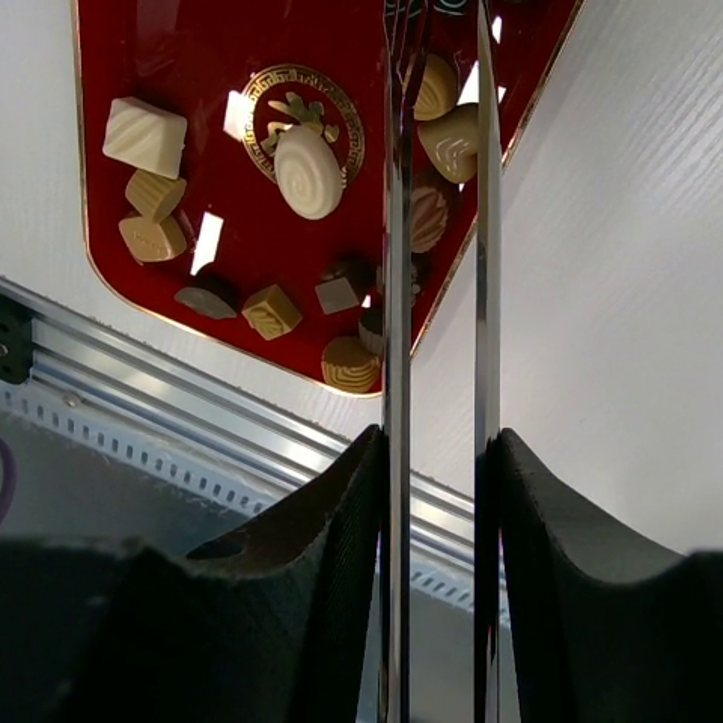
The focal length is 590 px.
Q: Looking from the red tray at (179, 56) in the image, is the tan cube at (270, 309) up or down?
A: down
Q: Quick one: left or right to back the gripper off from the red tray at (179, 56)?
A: right
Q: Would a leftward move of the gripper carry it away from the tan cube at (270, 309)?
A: No
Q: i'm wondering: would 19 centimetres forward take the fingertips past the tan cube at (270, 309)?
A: Yes
